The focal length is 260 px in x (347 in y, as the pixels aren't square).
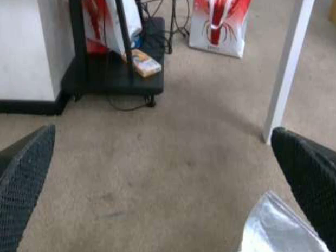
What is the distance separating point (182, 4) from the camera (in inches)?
79.48

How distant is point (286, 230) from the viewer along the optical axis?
1.197 feet

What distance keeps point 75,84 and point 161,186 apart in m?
0.499

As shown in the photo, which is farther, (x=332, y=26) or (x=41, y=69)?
(x=332, y=26)

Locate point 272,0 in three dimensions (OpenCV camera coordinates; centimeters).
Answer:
(82.1, -74.7, 217.1)

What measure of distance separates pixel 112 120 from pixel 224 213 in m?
0.486

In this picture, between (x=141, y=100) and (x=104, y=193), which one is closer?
(x=104, y=193)

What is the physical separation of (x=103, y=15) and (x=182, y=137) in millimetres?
485

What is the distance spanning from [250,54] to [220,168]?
0.771m

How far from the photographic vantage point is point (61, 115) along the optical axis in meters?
1.004

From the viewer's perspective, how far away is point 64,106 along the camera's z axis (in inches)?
41.28

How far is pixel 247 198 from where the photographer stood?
0.794 metres

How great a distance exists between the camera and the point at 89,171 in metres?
0.821

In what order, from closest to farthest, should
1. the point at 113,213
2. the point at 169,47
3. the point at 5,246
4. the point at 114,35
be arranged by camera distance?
the point at 5,246, the point at 113,213, the point at 114,35, the point at 169,47

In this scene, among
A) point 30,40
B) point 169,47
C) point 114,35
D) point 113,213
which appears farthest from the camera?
point 169,47

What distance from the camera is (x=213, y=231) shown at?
71.1 cm

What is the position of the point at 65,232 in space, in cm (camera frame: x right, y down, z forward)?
(-27.0, 21.2, 67.0)

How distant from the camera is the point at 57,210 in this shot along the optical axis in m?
0.714

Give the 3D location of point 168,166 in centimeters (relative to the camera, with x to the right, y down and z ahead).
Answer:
(-0.2, 9.8, 86.1)

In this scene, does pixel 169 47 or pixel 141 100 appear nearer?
pixel 141 100

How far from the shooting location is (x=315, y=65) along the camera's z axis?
140.6cm

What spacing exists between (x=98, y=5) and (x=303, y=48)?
1.156 meters

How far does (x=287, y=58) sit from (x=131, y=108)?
0.566 m
